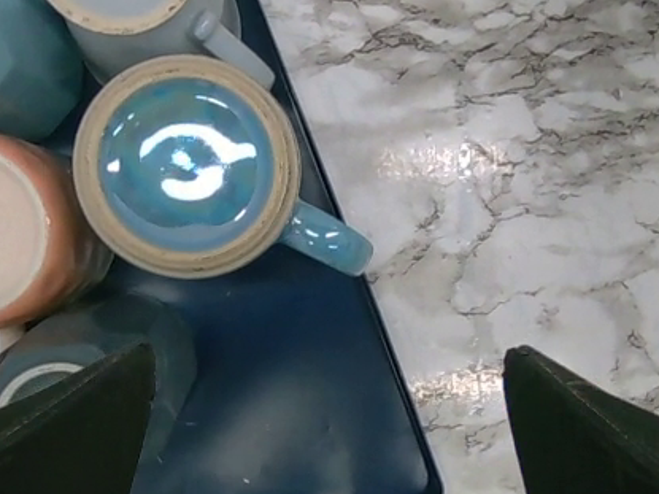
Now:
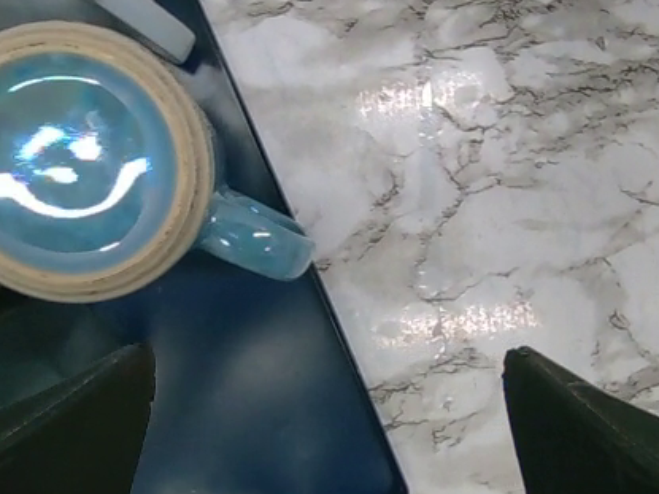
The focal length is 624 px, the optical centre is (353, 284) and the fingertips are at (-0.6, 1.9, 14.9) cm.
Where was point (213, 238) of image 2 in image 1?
[293, 234]
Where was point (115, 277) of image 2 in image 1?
[219, 256]
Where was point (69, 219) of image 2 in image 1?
[186, 207]
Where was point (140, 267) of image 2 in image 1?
[240, 249]
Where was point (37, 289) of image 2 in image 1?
[155, 265]
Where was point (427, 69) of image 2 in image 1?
[466, 112]
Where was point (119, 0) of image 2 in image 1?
[222, 45]
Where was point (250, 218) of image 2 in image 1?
[323, 220]
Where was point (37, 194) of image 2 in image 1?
[163, 186]
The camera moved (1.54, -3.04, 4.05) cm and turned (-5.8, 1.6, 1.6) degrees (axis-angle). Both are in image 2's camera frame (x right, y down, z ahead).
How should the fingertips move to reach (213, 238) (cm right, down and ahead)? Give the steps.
In image 1: (293, 234)
Lens distortion: small
With the camera's turn undone = (293, 234) rotated by (5.8, -1.6, -1.6) degrees = (272, 171)
Parallax in y = 171 − 238 = -67 px
Pixels from centre = 171 − 284 = -113 px
Depth = (focal length × move down − pixels from centre × move ahead) ÷ parallax = (624 × (-3.04) − (-113) × 4.05) ÷ (-67) = (-1896.96 − (-457.65)) ÷ (-67) = -1439.31 ÷ (-67) = 21.5 cm
Right of the camera = (x − centre x) × depth ÷ focal length = (213 − 353) × 21.5 ÷ 624 = -4.8 cm
Down from the camera = (y − centre y) × depth ÷ focal length = (238 − 284) × 21.5 ÷ 624 = -1.6 cm
Offset = (right, down, depth) − fingertips = (-4.8, -1.6, 21.5) − (-0.6, 1.9, 14.9) = (-4.2, -3.5, 6.6) cm
Between the fingers? no
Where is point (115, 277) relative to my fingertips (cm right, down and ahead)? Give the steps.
In image 1: (219, 256)
Lens distortion: small
With the camera's turn undone = (219, 256) rotated by (5.8, -1.6, -1.6) degrees = (198, 196)
Parallax in x = 198 − 115 = 83 px
Pixels from centre = 198 − 353 = -155 px
Depth = (focal length × move right − pixels from centre × move ahead) ÷ parallax = (624 × 1.54 − (-155) × 4.05) ÷ 83 = (960.96 − (-627.75)) ÷ 83 = 1588.71 ÷ 83 = 19.1 cm
Right of the camera = (x − centre x) × depth ÷ focal length = (115 − 353) × 19.1 ÷ 624 = -7.3 cm
Down from the camera = (y − centre y) × depth ÷ focal length = (277 − 284) × 19.1 ÷ 624 = -0.2 cm
Offset = (right, down, depth) − fingertips = (-7.3, -0.2, 19.1) − (-0.6, 1.9, 14.9) = (-6.7, -2.1, 4.2) cm
Between the fingers? no
